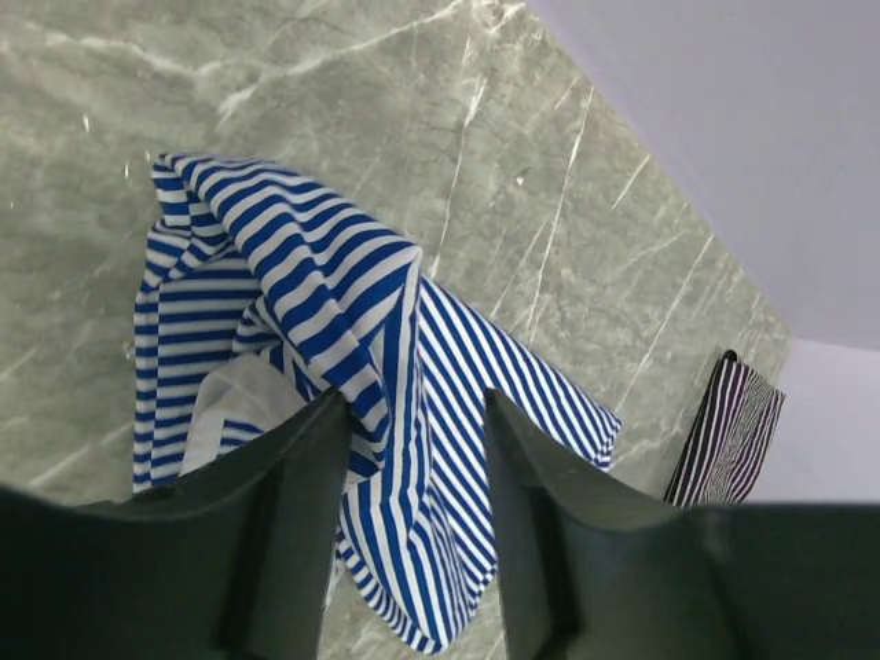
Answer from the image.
> hmm, the striped fabric @ (267, 267)... left of my hand or right?
left
> How much does the wrist need to advance for the fingertips to be even with the striped fabric @ (267, 267), in meters? Leave out the unit.
0.032
